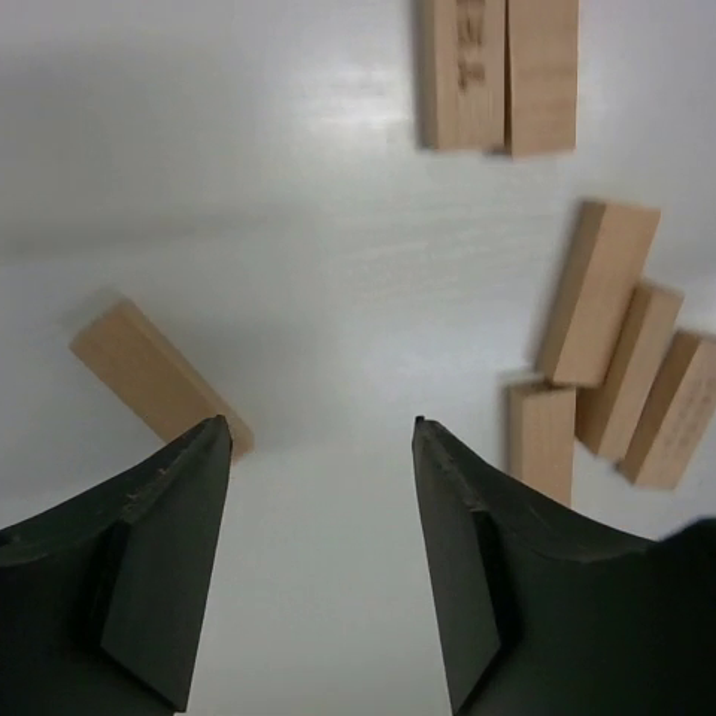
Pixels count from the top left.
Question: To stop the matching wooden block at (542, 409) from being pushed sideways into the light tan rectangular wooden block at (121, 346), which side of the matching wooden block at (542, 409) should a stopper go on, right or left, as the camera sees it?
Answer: Left.

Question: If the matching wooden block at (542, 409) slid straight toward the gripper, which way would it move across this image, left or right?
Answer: Left.

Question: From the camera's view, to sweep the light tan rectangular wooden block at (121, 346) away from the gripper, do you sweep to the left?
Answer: Yes.

